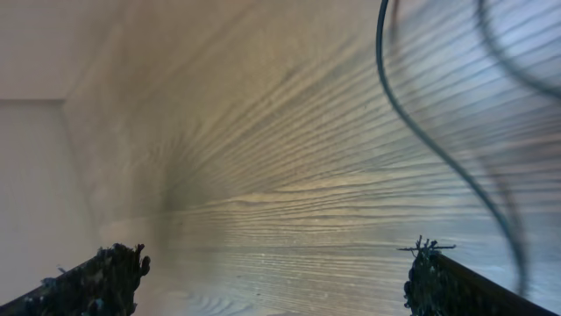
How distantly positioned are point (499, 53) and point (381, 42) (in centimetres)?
8.3

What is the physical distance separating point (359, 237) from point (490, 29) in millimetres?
203

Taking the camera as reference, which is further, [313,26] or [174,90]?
[174,90]

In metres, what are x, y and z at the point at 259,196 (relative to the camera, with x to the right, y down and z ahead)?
(-0.023, 0.051, 0.368)

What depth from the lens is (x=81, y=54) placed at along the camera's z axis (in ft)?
2.054

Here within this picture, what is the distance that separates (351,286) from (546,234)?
6.90 inches

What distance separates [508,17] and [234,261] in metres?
0.412

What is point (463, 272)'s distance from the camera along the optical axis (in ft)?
0.240

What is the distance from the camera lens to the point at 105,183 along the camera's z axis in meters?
0.737

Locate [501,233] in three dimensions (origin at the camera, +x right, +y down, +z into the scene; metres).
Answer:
(0.166, 0.057, 0.209)

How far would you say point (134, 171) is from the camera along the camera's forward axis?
604mm

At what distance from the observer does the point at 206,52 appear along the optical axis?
38.3 cm

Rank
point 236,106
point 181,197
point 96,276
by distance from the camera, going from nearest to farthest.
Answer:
1. point 96,276
2. point 236,106
3. point 181,197

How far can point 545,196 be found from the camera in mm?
190

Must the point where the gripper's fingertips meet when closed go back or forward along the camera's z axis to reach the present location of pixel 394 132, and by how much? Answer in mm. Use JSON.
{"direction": "forward", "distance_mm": 151}

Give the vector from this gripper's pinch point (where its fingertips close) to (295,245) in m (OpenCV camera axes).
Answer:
(0.022, 0.072, 0.250)

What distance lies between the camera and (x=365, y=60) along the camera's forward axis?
25.0cm

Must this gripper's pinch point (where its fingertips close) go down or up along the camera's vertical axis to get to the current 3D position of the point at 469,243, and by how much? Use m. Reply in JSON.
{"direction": "down", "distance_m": 0.034}

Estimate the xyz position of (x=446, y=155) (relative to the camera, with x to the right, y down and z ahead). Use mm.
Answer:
(133, -1, 223)

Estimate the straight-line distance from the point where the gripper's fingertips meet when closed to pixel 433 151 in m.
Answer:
0.188

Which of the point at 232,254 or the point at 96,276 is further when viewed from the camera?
the point at 232,254

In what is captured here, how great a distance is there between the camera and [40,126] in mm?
816

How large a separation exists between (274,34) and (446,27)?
16.6cm

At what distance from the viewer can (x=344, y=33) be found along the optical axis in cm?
25.7

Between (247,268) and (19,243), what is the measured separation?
27.78 inches

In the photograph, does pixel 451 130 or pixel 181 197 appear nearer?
pixel 451 130

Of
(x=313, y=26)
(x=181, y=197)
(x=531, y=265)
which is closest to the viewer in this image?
(x=531, y=265)
